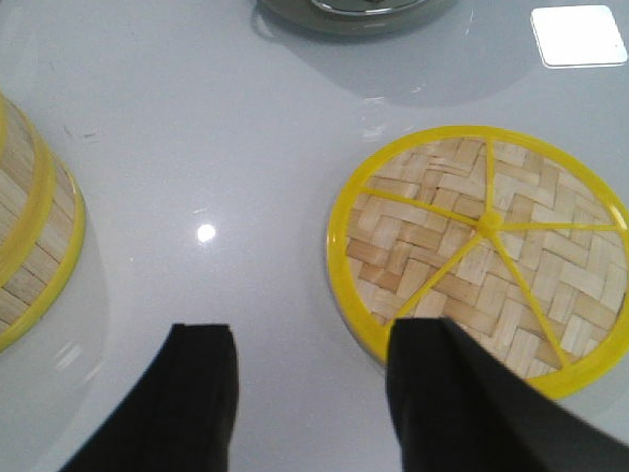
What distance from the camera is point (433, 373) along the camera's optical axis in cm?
9.5

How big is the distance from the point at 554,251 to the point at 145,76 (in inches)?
15.55

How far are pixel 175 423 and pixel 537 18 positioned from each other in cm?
55.4

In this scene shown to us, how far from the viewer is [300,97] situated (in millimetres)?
489

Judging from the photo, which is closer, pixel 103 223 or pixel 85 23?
pixel 103 223

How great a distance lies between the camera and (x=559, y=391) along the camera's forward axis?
0.337m

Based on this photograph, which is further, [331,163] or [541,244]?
[331,163]

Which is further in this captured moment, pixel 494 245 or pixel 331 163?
pixel 331 163

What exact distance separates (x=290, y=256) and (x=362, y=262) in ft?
0.201

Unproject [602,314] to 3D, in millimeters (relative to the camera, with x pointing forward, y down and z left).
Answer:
(354, 51, -187)

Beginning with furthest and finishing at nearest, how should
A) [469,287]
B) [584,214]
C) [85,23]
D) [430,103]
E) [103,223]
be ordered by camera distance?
1. [85,23]
2. [430,103]
3. [103,223]
4. [584,214]
5. [469,287]

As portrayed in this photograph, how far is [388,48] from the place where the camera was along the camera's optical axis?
1.680 ft

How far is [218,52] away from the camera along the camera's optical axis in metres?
0.523

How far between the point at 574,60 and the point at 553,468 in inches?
20.07

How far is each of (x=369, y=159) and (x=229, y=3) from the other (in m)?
0.263

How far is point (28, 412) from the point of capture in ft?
1.195

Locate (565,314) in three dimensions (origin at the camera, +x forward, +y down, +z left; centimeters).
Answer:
(35.0, 5.0, -16.1)

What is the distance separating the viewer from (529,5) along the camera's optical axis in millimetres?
530

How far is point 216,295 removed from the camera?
0.398m

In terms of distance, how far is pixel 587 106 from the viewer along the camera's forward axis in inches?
18.33

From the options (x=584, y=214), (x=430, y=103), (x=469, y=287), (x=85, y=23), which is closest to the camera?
(x=469, y=287)

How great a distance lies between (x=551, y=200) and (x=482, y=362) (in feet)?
1.082

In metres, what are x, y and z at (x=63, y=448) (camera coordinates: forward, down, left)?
(0.352, 0.139, 0.164)
